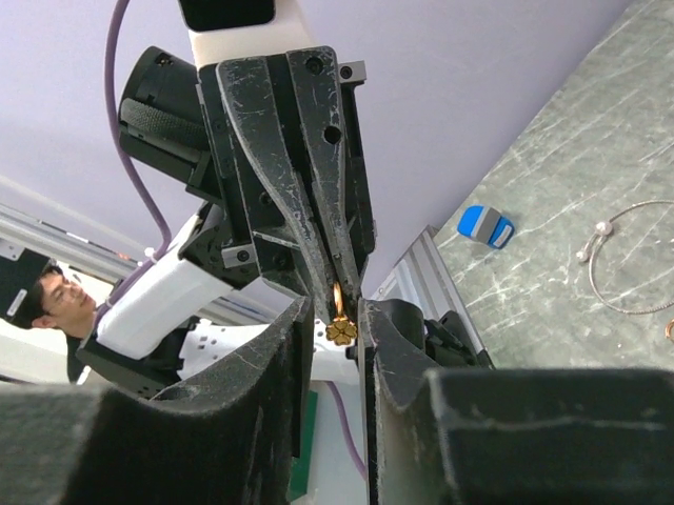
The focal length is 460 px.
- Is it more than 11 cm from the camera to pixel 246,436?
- no
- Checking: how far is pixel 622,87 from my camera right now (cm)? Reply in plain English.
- The depth of pixel 622,87 is 50.9 cm.
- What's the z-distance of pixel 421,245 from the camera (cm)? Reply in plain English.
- Pixel 421,245 is at a depth of 73.7 cm.
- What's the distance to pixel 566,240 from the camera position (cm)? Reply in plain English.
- The camera's distance to pixel 566,240 comes out to 48.5 cm.
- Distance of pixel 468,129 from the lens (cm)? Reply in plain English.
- Pixel 468,129 lies at roughly 66.2 cm from the camera.
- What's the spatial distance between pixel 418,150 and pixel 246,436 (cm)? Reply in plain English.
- The actual distance between pixel 418,150 and pixel 246,436 is close to 65.2 cm.
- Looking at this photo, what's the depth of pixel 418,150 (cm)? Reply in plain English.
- Looking through the camera, pixel 418,150 is about 67.7 cm away.
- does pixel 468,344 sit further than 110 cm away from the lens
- no
